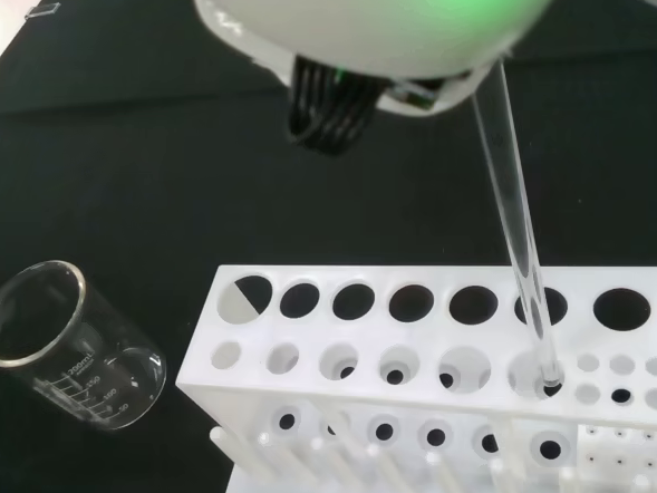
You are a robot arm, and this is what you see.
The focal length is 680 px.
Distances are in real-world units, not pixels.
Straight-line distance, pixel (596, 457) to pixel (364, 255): 19.8 cm.
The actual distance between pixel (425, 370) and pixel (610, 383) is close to 7.4 cm.
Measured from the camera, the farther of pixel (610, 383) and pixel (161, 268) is pixel (161, 268).
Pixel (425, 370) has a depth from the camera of 29.7 cm.
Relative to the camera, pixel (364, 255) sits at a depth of 46.6 cm.
